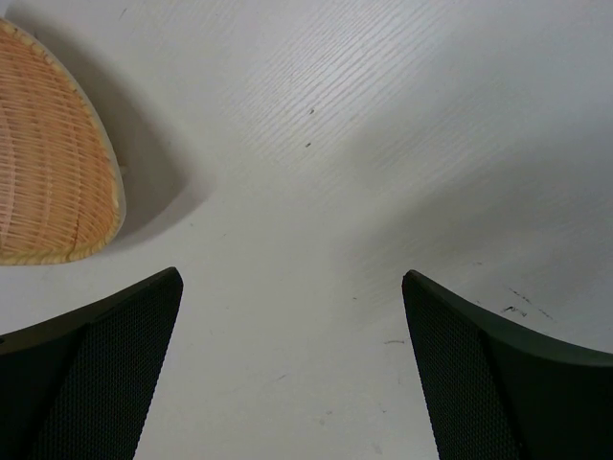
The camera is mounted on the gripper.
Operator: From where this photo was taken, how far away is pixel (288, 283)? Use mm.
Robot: around 303 mm
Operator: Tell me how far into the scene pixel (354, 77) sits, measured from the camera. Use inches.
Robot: around 9.2 in
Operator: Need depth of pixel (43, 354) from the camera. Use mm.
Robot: around 73 mm
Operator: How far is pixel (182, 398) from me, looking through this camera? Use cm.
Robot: around 40.3 cm
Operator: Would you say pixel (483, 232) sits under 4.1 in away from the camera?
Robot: no
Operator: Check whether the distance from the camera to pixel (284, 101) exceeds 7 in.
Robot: yes
